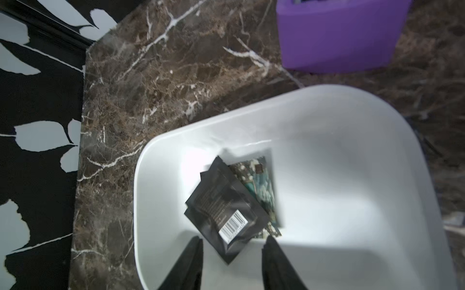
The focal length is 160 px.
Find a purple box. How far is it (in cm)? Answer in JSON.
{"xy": [339, 37], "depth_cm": 12.4}
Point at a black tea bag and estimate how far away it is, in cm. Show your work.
Position in the image: (226, 208)
Endpoints: (199, 182), (249, 240)
Size in the image = sqrt((249 - 199)^2 + (240 - 182)^2) = 77 px
Real size ≈ 8.4 cm
Depth = focal length * real size / size in the image = 160 * 8.4 / 77 = 17.5 cm
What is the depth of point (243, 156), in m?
0.191
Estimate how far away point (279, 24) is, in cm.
13.4
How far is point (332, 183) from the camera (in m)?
0.149
